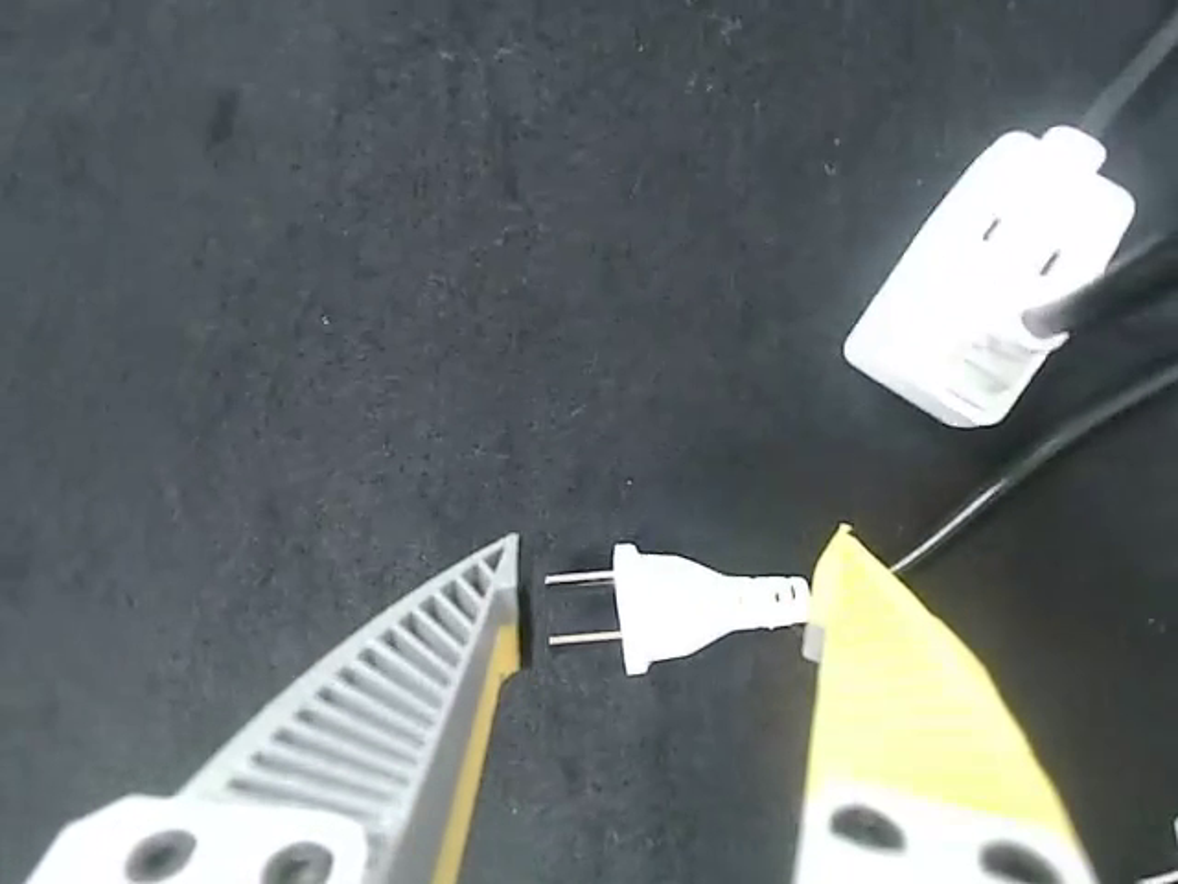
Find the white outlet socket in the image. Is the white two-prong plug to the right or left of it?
Left.

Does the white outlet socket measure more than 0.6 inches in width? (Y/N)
Y.

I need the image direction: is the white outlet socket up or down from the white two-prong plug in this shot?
Up.

